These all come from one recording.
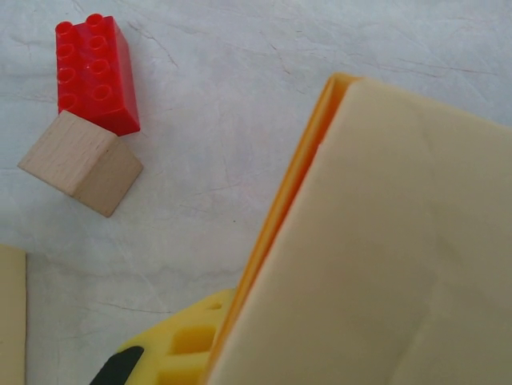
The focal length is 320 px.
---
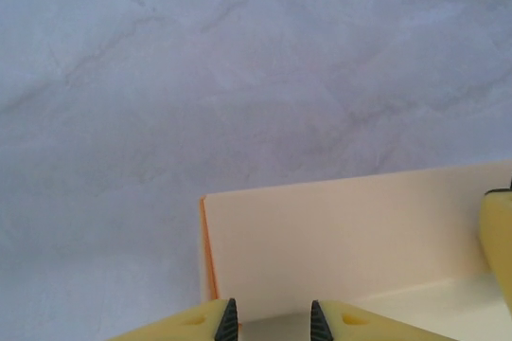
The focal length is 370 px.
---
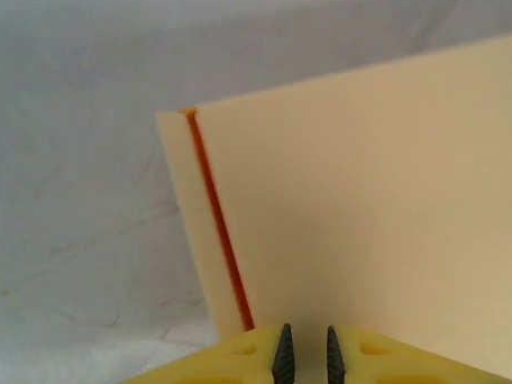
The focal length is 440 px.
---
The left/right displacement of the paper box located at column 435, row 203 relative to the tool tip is 3 cm right.
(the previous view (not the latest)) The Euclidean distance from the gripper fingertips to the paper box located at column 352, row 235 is 4 cm.
